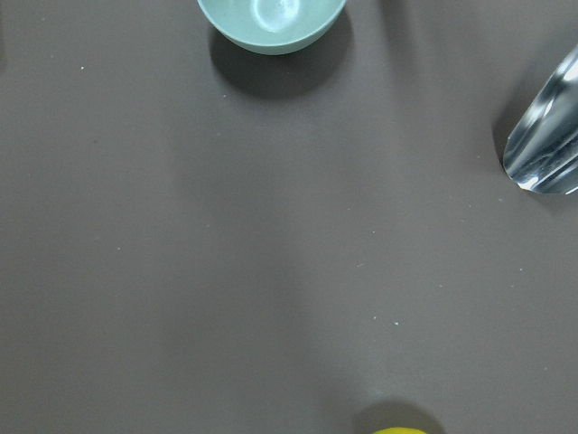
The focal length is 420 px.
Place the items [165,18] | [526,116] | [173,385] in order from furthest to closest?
[165,18]
[173,385]
[526,116]

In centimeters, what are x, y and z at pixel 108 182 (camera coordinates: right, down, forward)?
(-17.3, -3.2, 39.9)

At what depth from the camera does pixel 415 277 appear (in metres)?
0.372

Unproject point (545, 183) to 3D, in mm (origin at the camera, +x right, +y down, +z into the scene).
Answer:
(218, -27, 356)

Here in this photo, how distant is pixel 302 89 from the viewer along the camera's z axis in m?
0.392

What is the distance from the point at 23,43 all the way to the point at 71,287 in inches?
9.74

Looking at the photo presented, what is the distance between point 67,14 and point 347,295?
0.388 m

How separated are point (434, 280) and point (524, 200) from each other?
4.20 inches

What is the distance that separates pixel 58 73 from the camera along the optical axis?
1.347 feet

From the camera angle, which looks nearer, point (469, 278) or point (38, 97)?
point (469, 278)

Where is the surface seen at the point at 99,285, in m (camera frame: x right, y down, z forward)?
(-0.178, 0.065, 0.391)

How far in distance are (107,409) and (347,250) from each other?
0.262 metres

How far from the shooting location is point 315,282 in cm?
37.7

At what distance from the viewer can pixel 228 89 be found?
397 mm

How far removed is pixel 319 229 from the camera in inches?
14.98

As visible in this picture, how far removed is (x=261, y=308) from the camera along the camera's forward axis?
37.8 cm

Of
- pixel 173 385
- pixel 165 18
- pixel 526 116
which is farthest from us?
pixel 165 18

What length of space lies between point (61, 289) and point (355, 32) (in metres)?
0.368

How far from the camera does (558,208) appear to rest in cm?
36.8

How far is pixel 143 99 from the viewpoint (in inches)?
15.85

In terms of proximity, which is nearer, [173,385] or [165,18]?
[173,385]

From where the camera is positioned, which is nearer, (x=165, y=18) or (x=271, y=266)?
(x=271, y=266)

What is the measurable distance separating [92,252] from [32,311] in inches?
3.13
